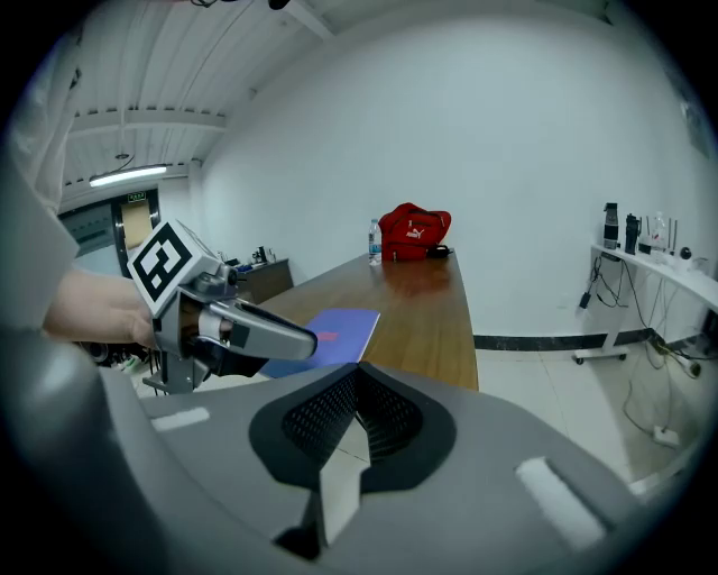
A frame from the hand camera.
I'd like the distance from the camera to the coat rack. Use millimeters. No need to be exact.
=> I can't find the coat rack in this picture.
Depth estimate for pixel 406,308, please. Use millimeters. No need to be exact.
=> roughly 366 millimeters
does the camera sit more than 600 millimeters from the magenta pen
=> I don't see any magenta pen in this image.
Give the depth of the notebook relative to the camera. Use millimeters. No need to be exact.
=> roughly 324 millimeters
